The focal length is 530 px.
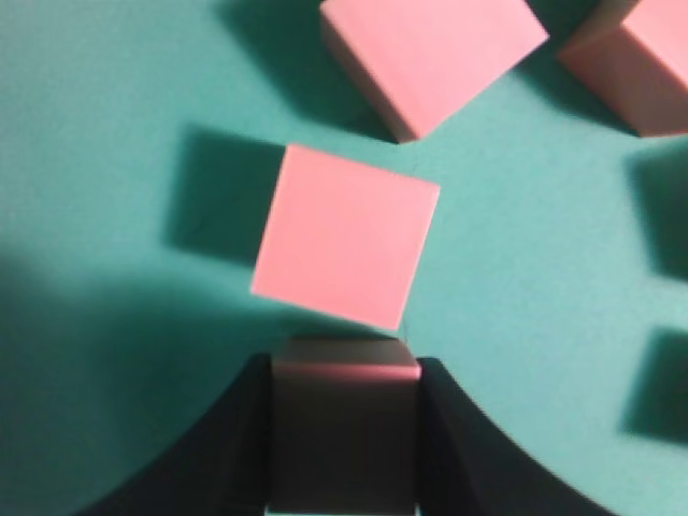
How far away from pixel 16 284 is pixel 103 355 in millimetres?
26

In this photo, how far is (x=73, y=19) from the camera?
119 millimetres

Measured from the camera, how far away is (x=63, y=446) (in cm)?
13.2

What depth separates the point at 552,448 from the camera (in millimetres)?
138

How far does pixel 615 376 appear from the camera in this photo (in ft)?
0.446

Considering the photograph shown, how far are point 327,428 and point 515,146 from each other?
78 mm

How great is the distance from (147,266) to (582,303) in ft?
0.352

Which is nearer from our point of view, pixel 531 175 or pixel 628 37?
pixel 628 37

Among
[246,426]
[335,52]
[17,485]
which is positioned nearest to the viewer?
[246,426]

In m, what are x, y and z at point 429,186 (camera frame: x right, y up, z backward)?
(0.015, 0.010, -0.098)

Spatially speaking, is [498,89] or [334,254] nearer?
[334,254]

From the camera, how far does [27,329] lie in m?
0.128

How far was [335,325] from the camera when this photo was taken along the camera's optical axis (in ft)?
0.428

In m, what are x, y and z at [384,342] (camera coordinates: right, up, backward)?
(0.009, -0.025, -0.128)

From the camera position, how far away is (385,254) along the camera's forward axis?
10.0 centimetres

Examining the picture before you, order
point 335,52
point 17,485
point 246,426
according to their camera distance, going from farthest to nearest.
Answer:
point 17,485 > point 335,52 > point 246,426

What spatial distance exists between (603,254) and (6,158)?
0.144m

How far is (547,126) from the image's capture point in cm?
12.8

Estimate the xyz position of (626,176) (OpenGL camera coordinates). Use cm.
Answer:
(6.8, 1.5, -13.0)

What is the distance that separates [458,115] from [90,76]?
85 mm

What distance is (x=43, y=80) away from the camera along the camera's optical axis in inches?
4.73

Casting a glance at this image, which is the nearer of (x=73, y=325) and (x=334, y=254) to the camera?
(x=334, y=254)

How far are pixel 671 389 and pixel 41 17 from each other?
17.7 centimetres
